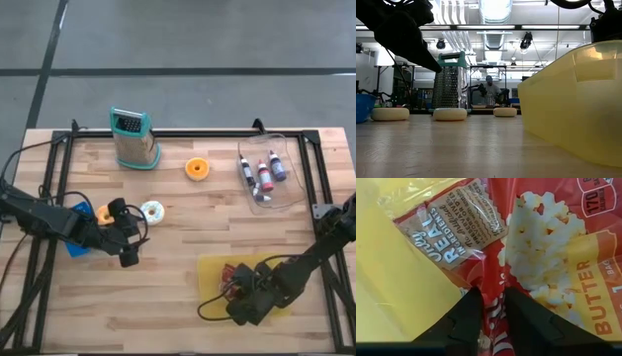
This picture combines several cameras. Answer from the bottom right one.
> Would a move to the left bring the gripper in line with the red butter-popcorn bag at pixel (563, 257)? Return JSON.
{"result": false}
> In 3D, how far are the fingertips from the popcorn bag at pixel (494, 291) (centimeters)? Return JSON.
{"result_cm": 1.9}
